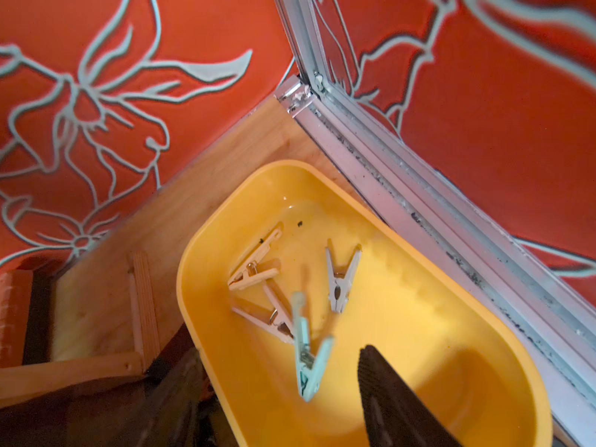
Operator: Could you check if the spot at pixel column 571, row 431 is closer to the camera than 0.07 m? Reply YES or NO.
Robot: NO
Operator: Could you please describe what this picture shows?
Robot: A gripper's dark fingers reach over a plastic tub holding a few clothespins, set on a wooden surface beside red panels with a raised floral pattern and a metal rail.
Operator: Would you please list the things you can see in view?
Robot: Clothespins, a plastic tub, dark gripper fingers, a wooden surface, floral panels and a metal rail.
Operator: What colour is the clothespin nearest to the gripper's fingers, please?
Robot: Pale mint green.
